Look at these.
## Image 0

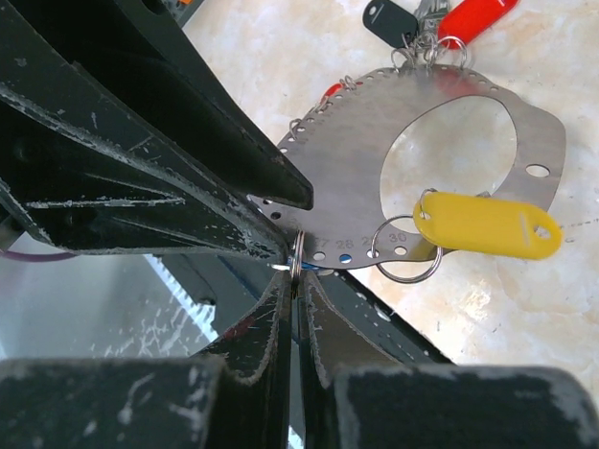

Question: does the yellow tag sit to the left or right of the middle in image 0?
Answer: right

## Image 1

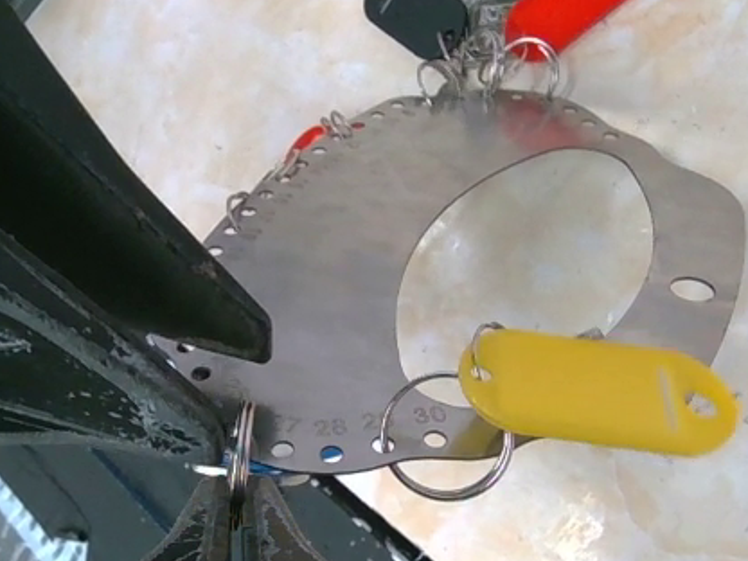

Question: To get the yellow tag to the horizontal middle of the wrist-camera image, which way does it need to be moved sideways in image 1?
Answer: left

